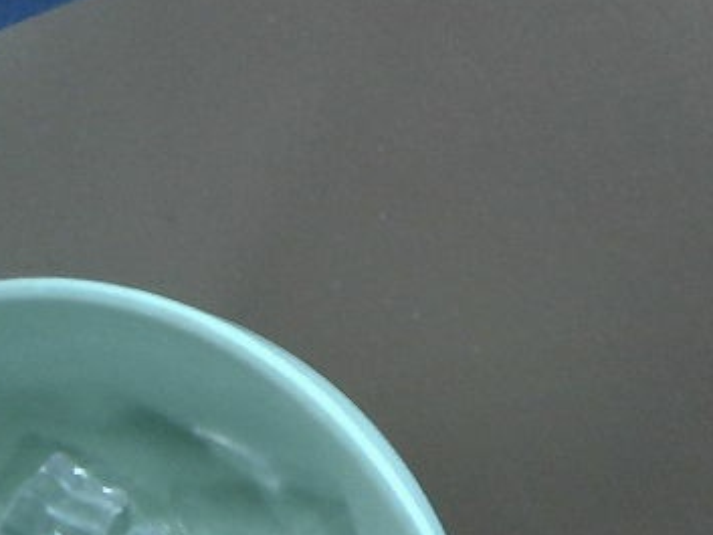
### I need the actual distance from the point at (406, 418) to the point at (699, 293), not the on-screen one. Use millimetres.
70 millimetres

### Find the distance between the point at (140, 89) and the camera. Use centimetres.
23.6 centimetres

